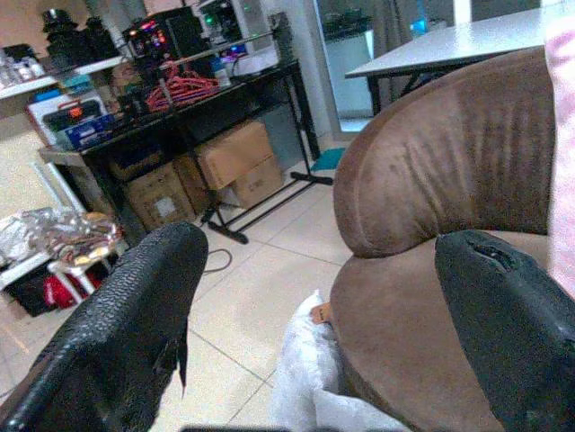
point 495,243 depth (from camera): 8 cm
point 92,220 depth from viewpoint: 169 cm
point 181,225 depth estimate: 9 cm
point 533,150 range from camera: 77 cm
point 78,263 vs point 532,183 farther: point 78,263
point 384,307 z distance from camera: 73 cm
